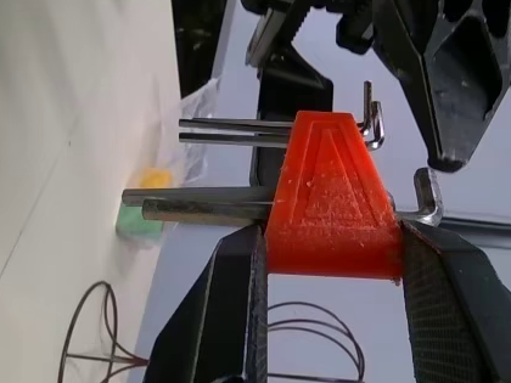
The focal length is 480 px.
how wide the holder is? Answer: 24 millimetres
